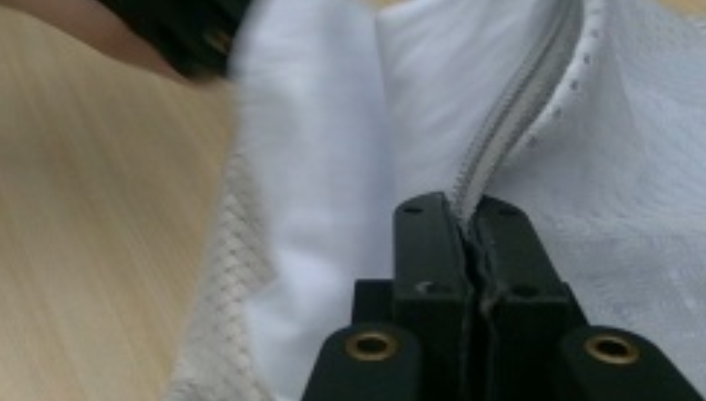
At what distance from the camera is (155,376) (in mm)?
222

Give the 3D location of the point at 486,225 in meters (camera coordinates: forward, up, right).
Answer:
(0.095, -0.004, 0.020)

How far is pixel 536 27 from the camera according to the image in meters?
0.131

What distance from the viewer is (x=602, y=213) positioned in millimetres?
226

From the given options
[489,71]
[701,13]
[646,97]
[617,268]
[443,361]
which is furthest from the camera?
[701,13]

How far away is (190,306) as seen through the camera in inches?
9.20

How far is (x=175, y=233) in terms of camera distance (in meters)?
0.255

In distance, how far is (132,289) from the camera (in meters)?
0.242

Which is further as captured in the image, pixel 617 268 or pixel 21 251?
pixel 21 251

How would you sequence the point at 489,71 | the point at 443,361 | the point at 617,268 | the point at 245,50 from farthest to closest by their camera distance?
the point at 617,268, the point at 245,50, the point at 489,71, the point at 443,361

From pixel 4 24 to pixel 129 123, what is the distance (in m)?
0.105

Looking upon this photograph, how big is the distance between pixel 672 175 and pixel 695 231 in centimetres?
2.3

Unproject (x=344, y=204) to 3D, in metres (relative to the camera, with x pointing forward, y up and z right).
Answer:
(0.145, -0.001, -0.002)

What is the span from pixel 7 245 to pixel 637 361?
0.251m

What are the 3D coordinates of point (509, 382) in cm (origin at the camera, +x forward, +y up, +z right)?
(7.4, -2.1, 1.9)

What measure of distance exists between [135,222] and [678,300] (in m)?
0.207

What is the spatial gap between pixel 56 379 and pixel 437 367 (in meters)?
0.189

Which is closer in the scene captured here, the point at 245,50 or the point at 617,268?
the point at 245,50

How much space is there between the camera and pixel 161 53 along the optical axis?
0.167m

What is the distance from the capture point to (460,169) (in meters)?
0.124

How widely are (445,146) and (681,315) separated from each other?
135mm

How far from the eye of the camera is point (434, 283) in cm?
7.9

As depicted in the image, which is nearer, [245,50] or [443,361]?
[443,361]
